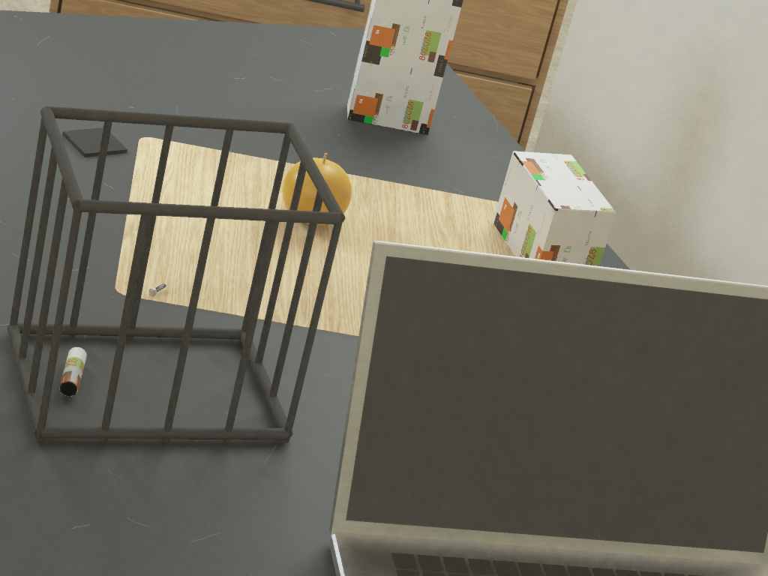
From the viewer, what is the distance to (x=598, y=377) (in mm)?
1444

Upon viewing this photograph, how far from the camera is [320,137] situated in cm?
200.7

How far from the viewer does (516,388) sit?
143.1 cm

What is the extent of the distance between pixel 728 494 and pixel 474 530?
0.198 metres

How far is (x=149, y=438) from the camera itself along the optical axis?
1483mm

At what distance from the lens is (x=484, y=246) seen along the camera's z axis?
6.169 ft

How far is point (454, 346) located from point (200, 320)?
313mm

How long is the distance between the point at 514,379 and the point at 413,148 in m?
0.644

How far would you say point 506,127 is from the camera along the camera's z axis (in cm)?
296.7

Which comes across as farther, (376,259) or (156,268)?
(156,268)

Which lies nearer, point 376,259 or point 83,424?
point 376,259

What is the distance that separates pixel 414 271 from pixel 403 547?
0.199m

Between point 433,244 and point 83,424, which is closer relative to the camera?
point 83,424

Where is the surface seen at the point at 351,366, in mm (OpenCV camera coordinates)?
(-27, 65, 1642)

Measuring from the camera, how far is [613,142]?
2.319 m

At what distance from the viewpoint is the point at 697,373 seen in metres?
1.462

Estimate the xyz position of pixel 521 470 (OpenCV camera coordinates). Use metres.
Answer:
(0.100, 0.133, 1.444)
